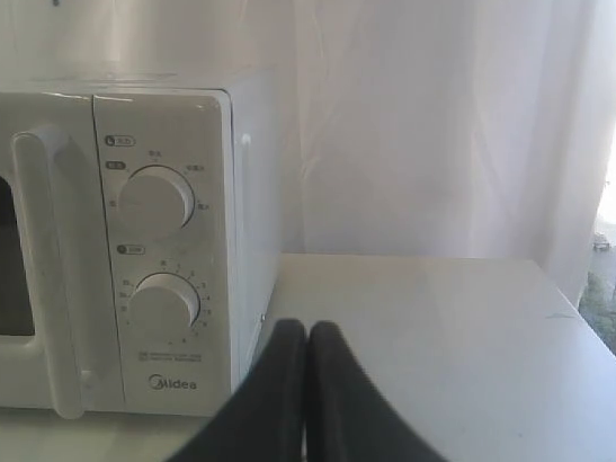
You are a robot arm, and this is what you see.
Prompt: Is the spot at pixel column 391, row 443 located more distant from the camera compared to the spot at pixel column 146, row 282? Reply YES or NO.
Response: NO

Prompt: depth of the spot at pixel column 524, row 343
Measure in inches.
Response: 22.5

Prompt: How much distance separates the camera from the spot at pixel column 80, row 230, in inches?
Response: 14.4

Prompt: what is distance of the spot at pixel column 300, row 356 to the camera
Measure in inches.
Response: 3.9

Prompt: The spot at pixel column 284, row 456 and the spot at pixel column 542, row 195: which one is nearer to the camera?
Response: spot at pixel column 284, row 456

